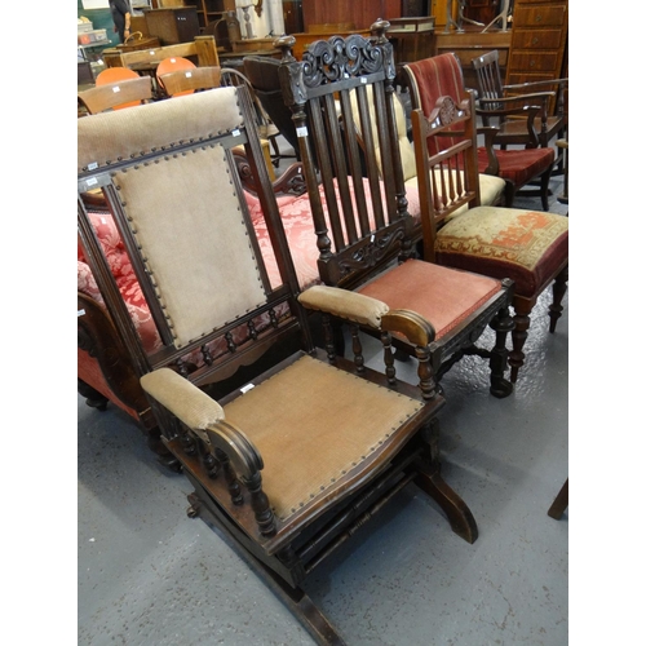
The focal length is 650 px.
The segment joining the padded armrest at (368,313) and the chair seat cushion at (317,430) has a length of 32 centimeters.
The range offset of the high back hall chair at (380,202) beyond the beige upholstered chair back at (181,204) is 48 centimeters.
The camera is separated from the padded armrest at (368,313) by 164 centimeters.
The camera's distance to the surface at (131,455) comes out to 224 centimeters.
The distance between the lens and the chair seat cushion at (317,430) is 159 centimeters.
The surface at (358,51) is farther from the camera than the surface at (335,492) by 43 centimeters.
